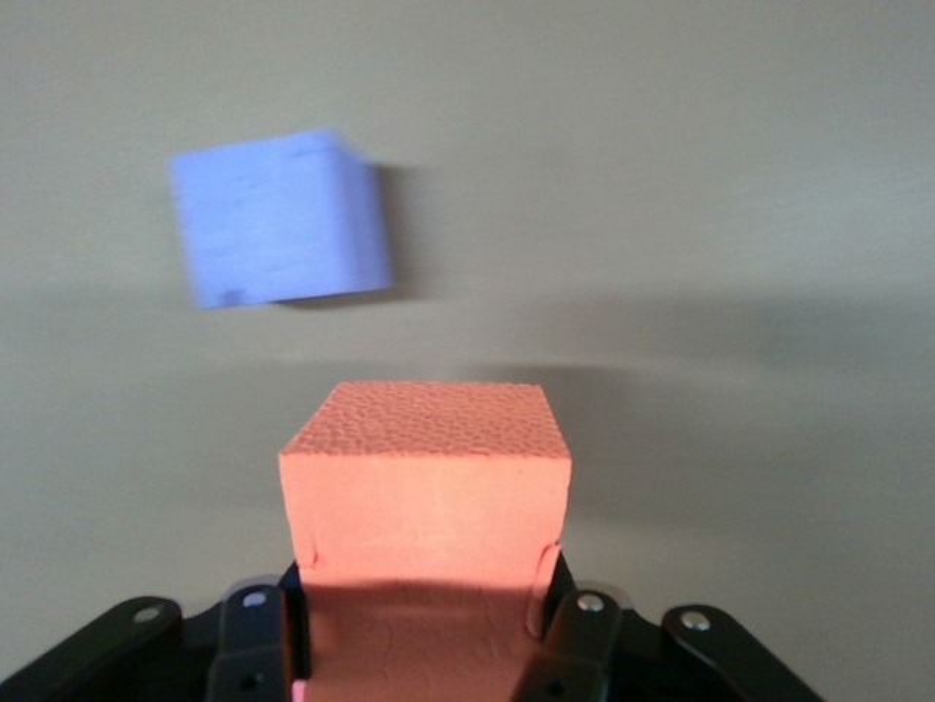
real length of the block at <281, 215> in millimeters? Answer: 85
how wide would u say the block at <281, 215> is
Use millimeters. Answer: 59
